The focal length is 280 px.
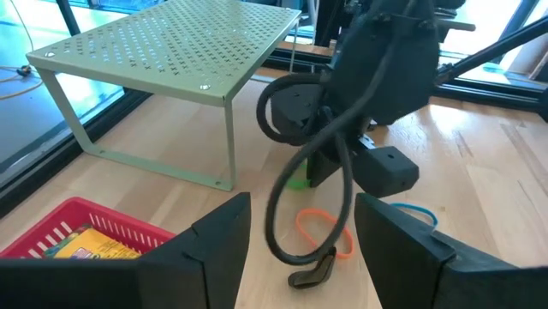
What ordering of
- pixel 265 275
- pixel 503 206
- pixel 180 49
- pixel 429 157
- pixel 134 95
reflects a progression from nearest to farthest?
pixel 265 275
pixel 180 49
pixel 503 206
pixel 429 157
pixel 134 95

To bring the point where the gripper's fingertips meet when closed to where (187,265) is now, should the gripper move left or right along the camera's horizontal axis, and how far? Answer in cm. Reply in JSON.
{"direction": "left", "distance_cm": 2.7}

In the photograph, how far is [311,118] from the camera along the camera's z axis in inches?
9.60

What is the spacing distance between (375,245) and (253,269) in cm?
20.6

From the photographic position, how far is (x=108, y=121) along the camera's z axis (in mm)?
413

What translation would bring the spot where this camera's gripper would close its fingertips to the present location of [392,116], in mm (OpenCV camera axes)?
(71, -48, 84)

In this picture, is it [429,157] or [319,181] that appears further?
[429,157]

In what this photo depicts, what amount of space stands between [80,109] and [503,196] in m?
0.614

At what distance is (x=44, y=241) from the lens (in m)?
0.229

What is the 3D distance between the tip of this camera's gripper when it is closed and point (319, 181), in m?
0.236

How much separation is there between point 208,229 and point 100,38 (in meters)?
0.349

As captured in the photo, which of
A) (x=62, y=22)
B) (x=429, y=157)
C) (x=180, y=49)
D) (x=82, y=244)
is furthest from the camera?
(x=62, y=22)

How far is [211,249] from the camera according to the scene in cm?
6.3

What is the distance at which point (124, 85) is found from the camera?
266 millimetres

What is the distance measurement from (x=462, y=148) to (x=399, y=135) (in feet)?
0.323

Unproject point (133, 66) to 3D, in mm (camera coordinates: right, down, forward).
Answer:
(-143, -91, 275)

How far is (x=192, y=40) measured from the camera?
13.16 inches

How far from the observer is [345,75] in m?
0.201

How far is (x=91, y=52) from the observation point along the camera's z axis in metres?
0.291

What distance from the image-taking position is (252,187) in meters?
0.347

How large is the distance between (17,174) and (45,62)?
0.455 ft

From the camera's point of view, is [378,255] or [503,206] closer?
[378,255]

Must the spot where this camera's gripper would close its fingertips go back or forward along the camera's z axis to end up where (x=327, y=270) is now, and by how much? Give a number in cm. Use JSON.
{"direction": "forward", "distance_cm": 15.4}

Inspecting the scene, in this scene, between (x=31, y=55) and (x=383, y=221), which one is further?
(x=31, y=55)

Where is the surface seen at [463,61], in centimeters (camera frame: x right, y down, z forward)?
(34.9, -17.8, 51.2)

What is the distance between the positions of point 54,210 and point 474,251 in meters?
0.293

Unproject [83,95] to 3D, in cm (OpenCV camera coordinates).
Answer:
(-31.6, -10.1, 44.9)
